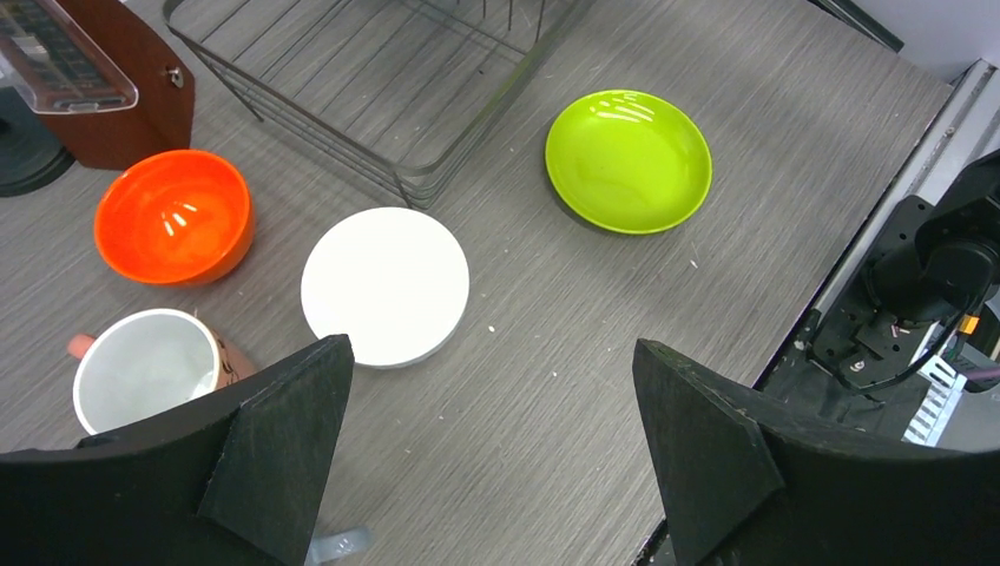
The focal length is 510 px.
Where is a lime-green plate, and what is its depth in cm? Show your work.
Pixel: (626, 147)
Endpoints: (546, 162), (710, 162)
Span in the image = 710 - 546 = 164 px
True span ≈ 15.1 cm
Distance = focal length * true span / span in the image = 510 * 15.1 / 164 = 47.0 cm
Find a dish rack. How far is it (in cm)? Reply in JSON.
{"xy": [387, 77], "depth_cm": 49.9}
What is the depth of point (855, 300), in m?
0.431
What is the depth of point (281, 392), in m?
0.101
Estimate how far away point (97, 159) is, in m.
0.440
